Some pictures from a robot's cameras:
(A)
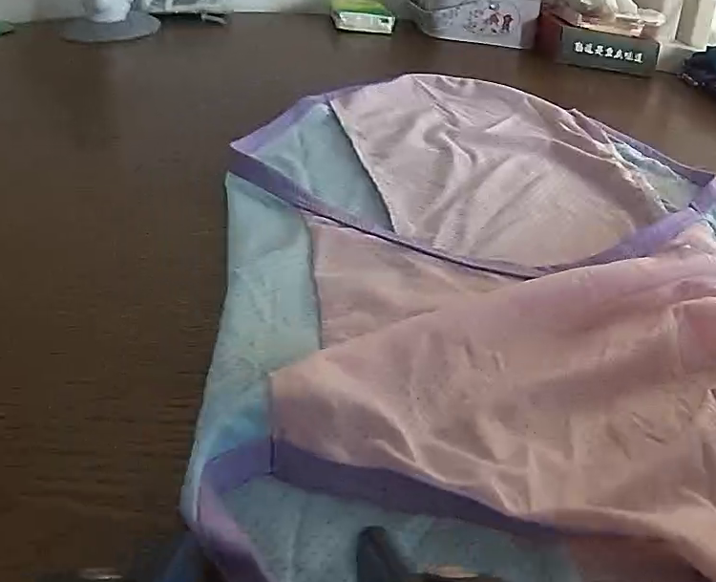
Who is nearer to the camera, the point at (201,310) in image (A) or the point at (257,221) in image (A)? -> point at (201,310) in image (A)
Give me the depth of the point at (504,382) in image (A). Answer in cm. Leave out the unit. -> 21.9
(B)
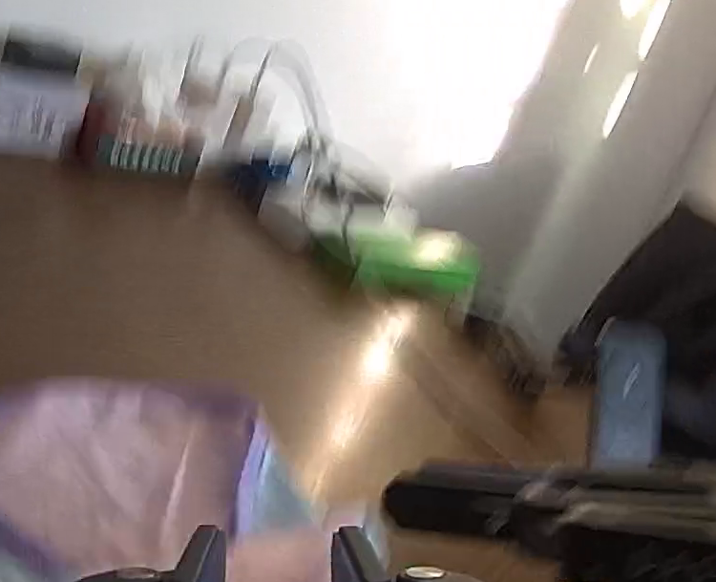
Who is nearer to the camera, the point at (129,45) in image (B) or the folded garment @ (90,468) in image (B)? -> folded garment @ (90,468) in image (B)
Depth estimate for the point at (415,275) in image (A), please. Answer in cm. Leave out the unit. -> 28.1
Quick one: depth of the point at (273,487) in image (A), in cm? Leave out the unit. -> 18.8
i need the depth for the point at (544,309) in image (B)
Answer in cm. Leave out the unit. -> 125.0
